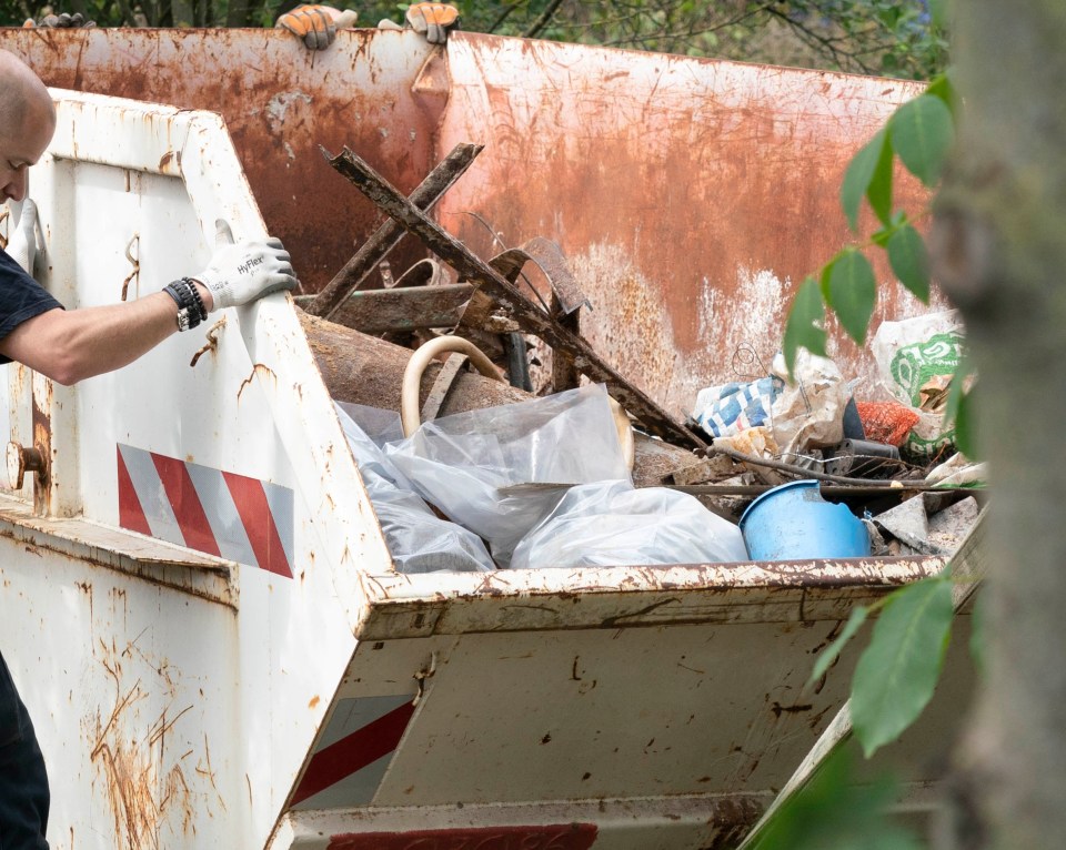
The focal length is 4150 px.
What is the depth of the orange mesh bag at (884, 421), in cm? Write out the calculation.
Opposite edges: (859, 417), (919, 417)
True span ~ 13.1 cm
Apparent span = 919 - 859 = 60 px
Distance = focal length * true span / apparent span = 4150 * 13.1 / 60 = 906.1 cm
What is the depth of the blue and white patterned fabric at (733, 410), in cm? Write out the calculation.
Opposite edges: (693, 413), (783, 389)
True span ~ 20.5 cm
Apparent span = sqrt((783 - 693)**2 + (413 - 389)**2) = 93 px
Distance = focal length * true span / apparent span = 4150 * 20.5 / 93 = 914.8 cm
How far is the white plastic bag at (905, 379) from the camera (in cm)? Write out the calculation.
Opposite edges: (910, 317), (938, 452)
True span ~ 30.6 cm
Apparent span = sqrt((938 - 910)**2 + (452 - 317)**2) = 138 px
Distance = focal length * true span / apparent span = 4150 * 30.6 / 138 = 920.2 cm
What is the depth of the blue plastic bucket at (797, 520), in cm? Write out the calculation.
Opposite edges: (740, 528), (865, 524)
True span ~ 24.3 cm
Apparent span = sqrt((865 - 740)**2 + (528 - 524)**2) = 125 px
Distance = focal length * true span / apparent span = 4150 * 24.3 / 125 = 806.8 cm
